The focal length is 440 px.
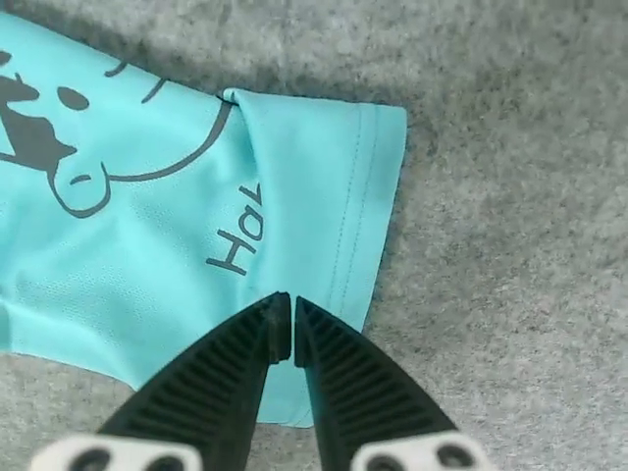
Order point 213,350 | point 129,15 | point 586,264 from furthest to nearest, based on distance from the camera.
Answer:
1. point 586,264
2. point 129,15
3. point 213,350

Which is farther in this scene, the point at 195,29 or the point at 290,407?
the point at 290,407

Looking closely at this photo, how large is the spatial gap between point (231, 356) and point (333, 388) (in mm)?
25

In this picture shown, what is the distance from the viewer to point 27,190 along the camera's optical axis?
170 mm

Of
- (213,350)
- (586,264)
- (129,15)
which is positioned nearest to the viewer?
(213,350)

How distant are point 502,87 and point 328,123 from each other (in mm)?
69

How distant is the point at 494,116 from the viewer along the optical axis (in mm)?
173

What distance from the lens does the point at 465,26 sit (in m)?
0.161

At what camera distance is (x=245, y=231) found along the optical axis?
17.7 centimetres

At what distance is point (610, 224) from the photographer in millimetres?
191

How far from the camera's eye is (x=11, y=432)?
234 mm

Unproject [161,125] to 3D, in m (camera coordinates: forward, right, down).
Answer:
(0.160, -0.059, -0.040)

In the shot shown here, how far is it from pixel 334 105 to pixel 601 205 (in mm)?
122

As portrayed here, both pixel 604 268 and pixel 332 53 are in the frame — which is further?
pixel 604 268

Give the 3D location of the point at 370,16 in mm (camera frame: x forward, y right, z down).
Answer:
(159, 17, -79)

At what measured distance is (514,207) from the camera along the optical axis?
0.616ft

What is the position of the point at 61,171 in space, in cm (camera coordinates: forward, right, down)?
(16.8, -9.9, -2.5)

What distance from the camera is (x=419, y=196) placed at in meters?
0.185

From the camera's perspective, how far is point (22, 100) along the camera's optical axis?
158mm

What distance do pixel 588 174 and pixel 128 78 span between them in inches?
7.18

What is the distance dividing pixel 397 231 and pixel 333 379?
4.10 inches

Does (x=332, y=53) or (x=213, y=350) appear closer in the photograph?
(x=213, y=350)

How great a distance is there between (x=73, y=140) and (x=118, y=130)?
0.059 ft
